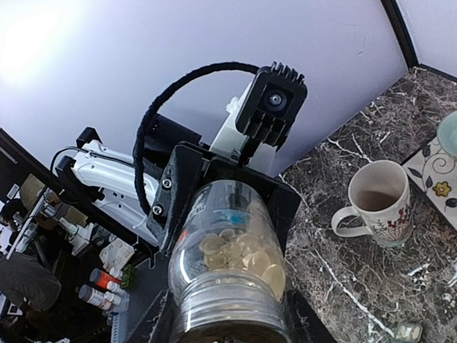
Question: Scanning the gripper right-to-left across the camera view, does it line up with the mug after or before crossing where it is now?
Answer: before

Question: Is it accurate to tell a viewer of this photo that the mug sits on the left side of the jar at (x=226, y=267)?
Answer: no

